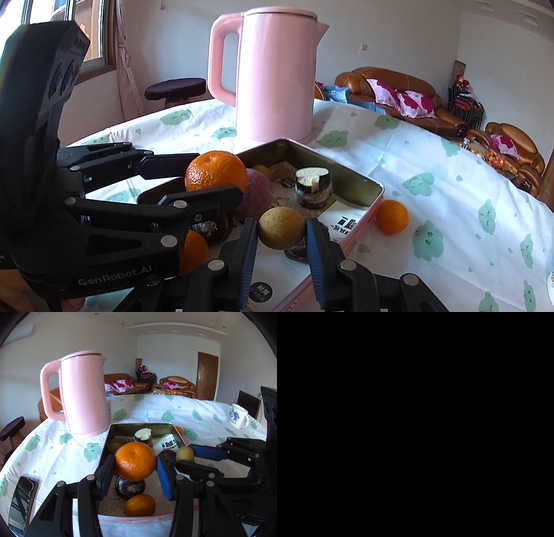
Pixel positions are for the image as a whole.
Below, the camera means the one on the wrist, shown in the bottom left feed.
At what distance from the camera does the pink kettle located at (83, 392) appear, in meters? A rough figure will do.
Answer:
0.22 meters
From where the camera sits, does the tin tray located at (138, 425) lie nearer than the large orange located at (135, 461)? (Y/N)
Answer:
N
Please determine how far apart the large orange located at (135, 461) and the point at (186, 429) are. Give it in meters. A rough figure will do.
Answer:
0.27 meters
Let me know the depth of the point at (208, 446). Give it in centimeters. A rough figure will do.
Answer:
12 centimeters
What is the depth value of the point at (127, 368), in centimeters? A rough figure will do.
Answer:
358 centimeters
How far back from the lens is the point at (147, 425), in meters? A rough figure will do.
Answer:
0.25 meters
